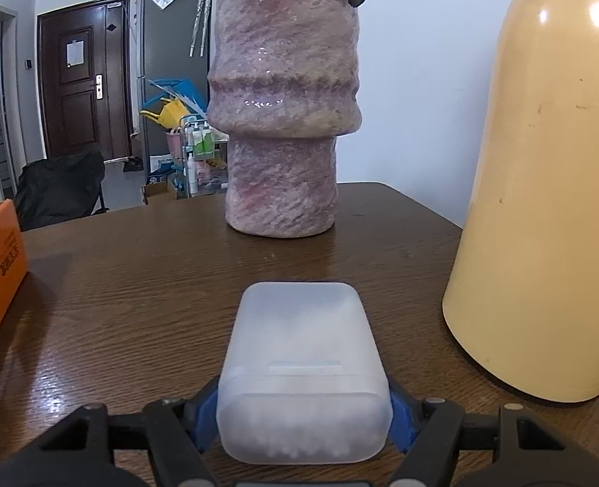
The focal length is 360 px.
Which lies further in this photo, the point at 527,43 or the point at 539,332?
the point at 539,332

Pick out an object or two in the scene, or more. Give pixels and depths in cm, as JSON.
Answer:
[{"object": "pink stone vase", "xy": [284, 103], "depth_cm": 25.8}, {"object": "frosted white plastic case", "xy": [300, 375], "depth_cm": 10.6}]

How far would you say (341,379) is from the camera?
4.12 inches

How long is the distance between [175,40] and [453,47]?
2545 millimetres

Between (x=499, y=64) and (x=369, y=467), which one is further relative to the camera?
(x=499, y=64)

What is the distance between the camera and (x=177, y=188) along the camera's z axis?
6.599 feet

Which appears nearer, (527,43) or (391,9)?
(527,43)

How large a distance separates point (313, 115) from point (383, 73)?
395 millimetres

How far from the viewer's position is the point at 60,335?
19.6 centimetres

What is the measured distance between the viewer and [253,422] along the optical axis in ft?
0.327

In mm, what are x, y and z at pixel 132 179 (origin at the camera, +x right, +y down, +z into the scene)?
(-1650, -683, 3308)

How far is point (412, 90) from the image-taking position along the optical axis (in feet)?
1.696

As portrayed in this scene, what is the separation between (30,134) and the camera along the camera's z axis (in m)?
3.108

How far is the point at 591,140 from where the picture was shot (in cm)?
11.2

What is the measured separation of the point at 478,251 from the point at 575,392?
10.1 cm

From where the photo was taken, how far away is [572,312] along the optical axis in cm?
13.6

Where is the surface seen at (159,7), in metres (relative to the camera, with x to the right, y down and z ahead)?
(-1.025, -1.808, 2.132)

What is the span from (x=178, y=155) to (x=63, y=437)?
2.340m
